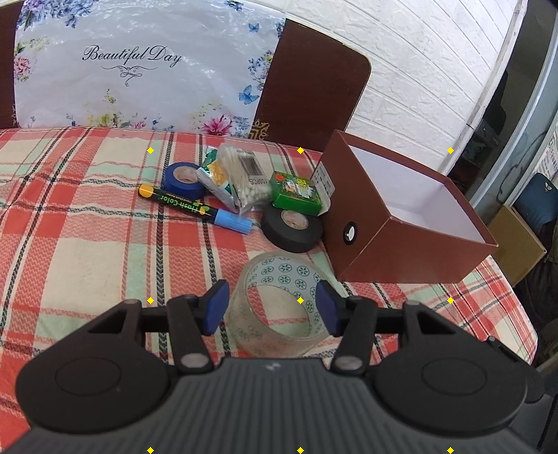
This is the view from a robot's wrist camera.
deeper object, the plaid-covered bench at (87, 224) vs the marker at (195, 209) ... The marker.
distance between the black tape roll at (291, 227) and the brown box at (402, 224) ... 12.4 centimeters.
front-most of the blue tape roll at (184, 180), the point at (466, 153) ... The blue tape roll at (184, 180).
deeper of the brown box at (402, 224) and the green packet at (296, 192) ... The green packet.
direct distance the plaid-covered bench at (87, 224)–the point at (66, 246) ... 3.4 centimeters.
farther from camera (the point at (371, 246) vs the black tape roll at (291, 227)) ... The black tape roll at (291, 227).
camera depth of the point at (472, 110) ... 61.1 centimeters.
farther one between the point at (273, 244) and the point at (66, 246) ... The point at (273, 244).
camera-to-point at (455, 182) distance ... 197.3 centimeters.
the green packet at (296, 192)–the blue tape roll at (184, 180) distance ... 13.5 centimeters.
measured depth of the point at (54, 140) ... 27.0 centimeters.
